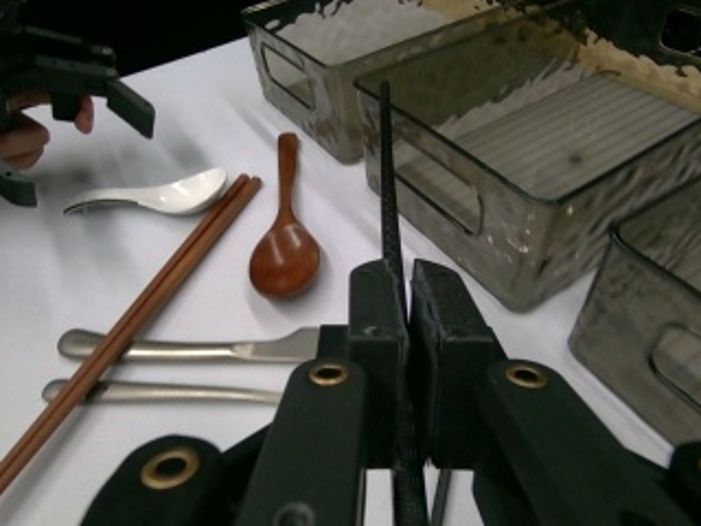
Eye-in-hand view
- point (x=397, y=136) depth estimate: 27 cm
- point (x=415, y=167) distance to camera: 28 cm
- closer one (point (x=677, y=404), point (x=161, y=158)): point (x=677, y=404)
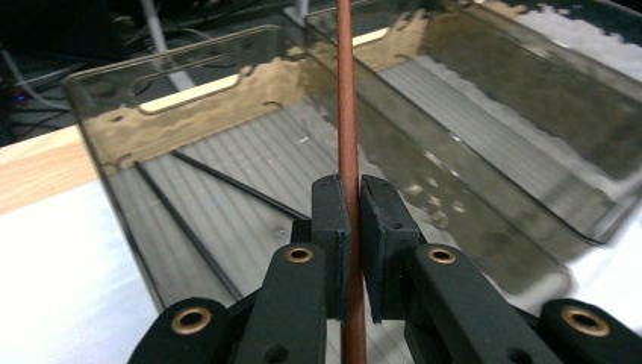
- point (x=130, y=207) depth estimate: 23 cm
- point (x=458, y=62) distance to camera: 34 cm
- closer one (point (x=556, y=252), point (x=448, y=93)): point (x=556, y=252)
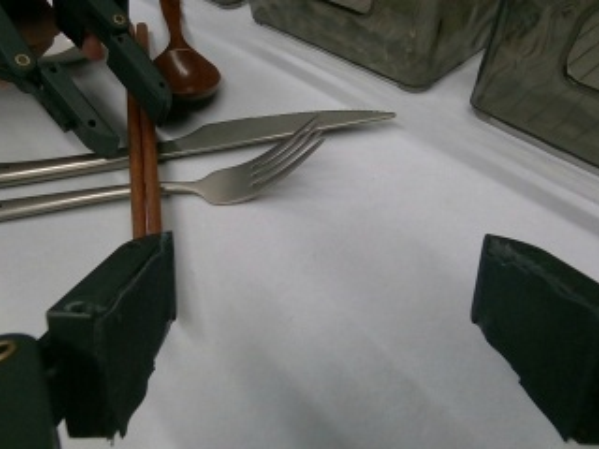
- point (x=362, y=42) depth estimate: 22 cm
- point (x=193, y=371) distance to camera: 13 cm
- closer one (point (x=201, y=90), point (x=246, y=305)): point (x=246, y=305)
